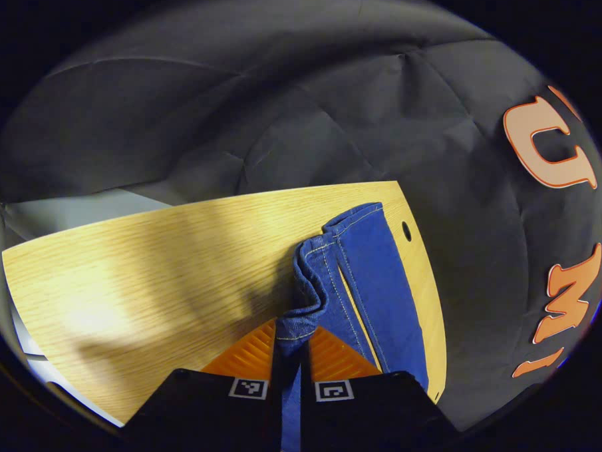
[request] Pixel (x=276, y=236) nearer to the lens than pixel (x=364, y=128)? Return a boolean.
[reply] true
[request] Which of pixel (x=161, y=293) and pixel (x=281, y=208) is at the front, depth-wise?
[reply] pixel (x=161, y=293)
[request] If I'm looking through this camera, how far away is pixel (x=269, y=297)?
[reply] approximately 18 centimeters
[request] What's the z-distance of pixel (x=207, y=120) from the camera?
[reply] approximately 53 centimeters
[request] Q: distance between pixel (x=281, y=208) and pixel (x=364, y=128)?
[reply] approximately 60 centimeters
